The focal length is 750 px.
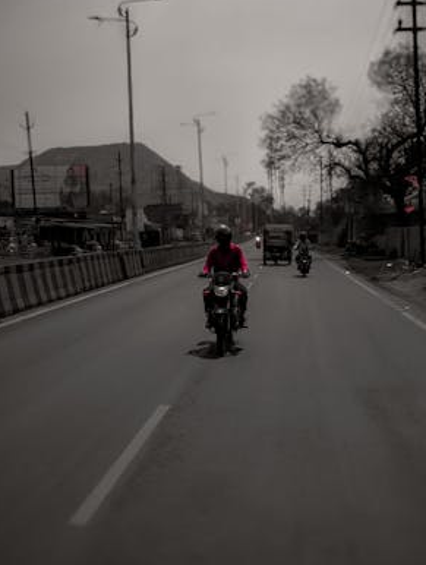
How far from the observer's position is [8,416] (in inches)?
273

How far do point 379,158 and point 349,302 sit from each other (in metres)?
41.0

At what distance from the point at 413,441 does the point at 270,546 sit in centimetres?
242

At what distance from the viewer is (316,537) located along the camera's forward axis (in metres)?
3.97

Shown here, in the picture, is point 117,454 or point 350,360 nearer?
point 117,454

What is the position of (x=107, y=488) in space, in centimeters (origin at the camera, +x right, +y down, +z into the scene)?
(-69, 134, 482)

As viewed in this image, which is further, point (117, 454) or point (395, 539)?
point (117, 454)

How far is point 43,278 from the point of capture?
63.8ft

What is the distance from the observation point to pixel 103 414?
6927 millimetres

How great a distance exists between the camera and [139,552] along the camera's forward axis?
3808mm

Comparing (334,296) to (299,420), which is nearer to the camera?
(299,420)

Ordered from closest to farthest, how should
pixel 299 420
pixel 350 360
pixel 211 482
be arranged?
pixel 211 482 < pixel 299 420 < pixel 350 360

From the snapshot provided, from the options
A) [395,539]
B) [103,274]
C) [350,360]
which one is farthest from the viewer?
[103,274]

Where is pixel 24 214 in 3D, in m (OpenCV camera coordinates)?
(-20.08, -7.18, 81.11)

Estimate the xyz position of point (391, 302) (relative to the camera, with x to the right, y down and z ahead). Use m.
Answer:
(4.55, 0.51, 18.89)

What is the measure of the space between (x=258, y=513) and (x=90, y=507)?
1018 mm

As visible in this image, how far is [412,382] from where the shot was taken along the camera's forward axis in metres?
8.27

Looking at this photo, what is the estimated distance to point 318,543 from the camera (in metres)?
3.90

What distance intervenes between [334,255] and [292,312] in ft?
142

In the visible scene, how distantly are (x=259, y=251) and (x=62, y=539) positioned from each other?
67.9m

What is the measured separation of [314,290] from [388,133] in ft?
125

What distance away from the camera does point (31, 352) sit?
11005 millimetres

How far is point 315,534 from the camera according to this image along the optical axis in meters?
4.01
